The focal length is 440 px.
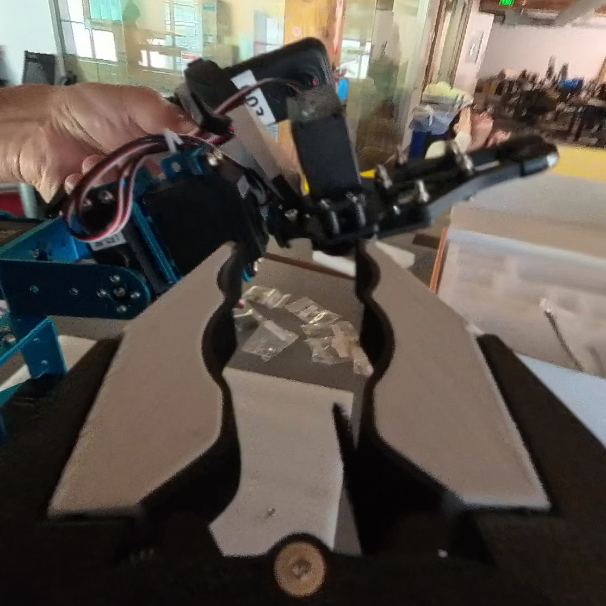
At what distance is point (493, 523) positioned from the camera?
0.06 meters

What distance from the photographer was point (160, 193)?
0.17m

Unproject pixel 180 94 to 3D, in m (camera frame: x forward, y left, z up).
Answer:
(0.267, 0.076, 0.130)

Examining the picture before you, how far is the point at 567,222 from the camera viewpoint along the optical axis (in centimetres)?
80.7

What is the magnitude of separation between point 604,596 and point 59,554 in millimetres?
68

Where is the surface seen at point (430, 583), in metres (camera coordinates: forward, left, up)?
(0.051, -0.015, -0.032)

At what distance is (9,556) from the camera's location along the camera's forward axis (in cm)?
5.8

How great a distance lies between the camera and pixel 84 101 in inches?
9.70

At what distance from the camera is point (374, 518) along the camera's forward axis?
31.5 cm

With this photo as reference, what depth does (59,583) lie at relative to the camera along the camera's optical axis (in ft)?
0.18

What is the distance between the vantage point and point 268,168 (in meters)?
0.19

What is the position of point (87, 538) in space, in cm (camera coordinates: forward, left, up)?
(5.9, 2.9, -3.1)

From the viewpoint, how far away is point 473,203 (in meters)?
0.87
